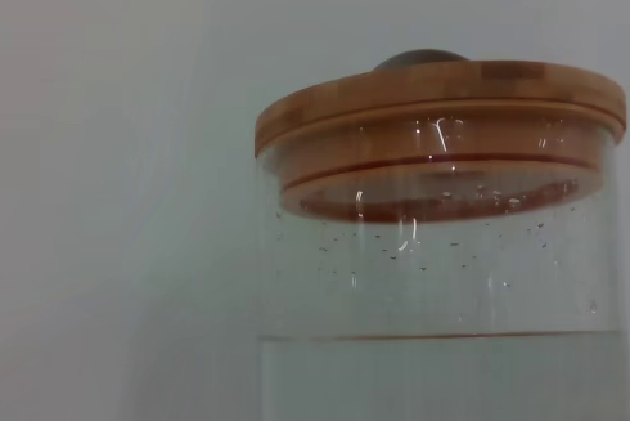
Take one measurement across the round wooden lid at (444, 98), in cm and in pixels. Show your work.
Actual size ≈ 12.7 cm
Opposite edges: (271, 105), (622, 92)
Size in pixels = √((622 − 271)² + (105 − 92)²) = 351 px
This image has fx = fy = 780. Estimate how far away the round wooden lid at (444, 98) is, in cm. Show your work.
Depth = focal length × actual size ÷ size in pixels = 780 × 12.7 ÷ 351 = 28.2 cm
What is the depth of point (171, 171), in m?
0.45
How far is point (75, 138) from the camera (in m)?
0.44
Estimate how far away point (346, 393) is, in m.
0.29
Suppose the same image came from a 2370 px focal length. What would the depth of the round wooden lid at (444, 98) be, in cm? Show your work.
Depth = focal length × actual size ÷ size in pixels = 2370 × 12.7 ÷ 351 = 85.8 cm
